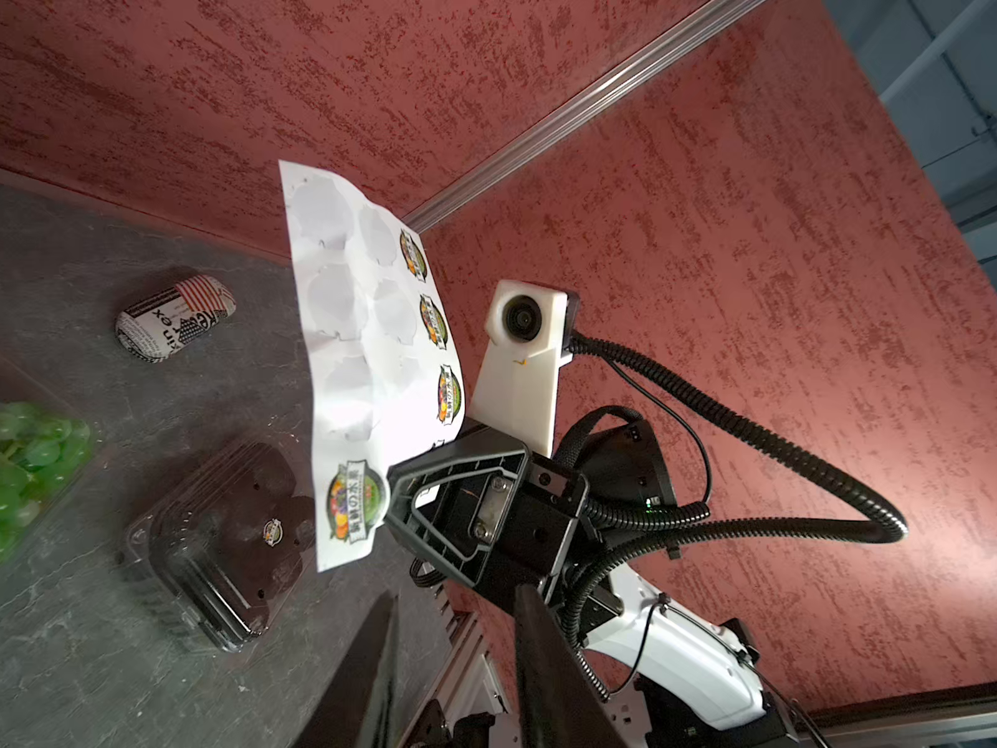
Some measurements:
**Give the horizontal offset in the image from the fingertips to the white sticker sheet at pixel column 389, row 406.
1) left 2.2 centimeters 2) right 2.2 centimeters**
1

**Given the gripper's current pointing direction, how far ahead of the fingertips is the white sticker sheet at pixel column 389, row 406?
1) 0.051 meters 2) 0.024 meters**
1

